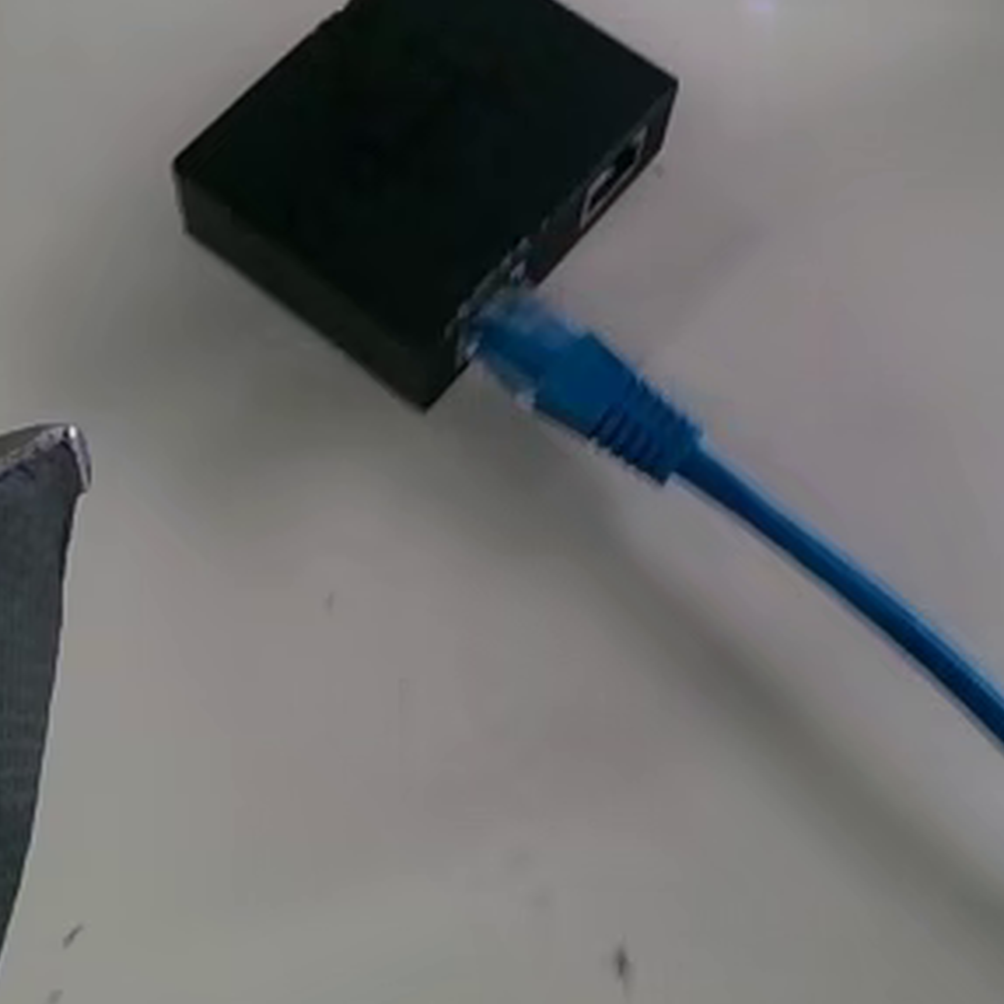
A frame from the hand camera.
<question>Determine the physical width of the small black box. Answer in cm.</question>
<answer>5.9 centimetres.</answer>
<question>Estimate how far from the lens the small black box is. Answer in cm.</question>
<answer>19.2 centimetres.</answer>
